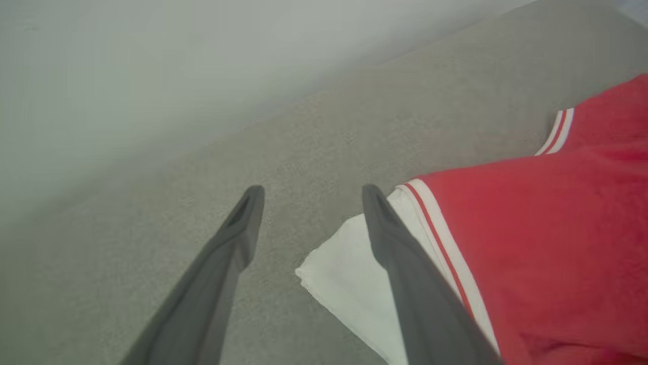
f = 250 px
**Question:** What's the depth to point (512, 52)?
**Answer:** That's 32.3 cm.

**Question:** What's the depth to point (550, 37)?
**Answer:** That's 34.2 cm.

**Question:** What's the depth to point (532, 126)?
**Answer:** That's 26.2 cm.

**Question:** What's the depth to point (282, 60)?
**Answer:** That's 40.4 cm.

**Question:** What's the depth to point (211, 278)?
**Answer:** That's 6.8 cm.

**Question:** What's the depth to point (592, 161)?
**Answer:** That's 21.5 cm.

